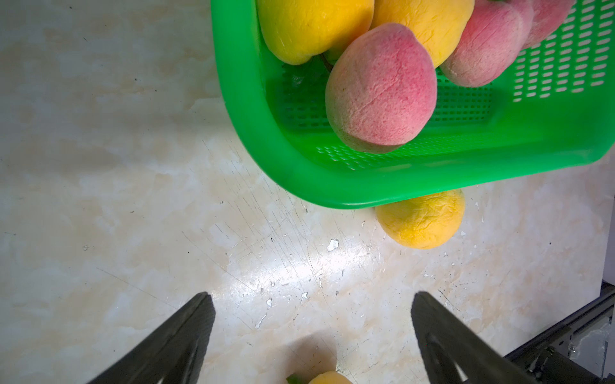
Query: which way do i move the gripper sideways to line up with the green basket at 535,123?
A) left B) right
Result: B)
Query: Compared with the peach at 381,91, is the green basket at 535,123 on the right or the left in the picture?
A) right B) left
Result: A)
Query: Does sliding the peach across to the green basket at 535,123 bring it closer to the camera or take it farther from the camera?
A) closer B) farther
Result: B)
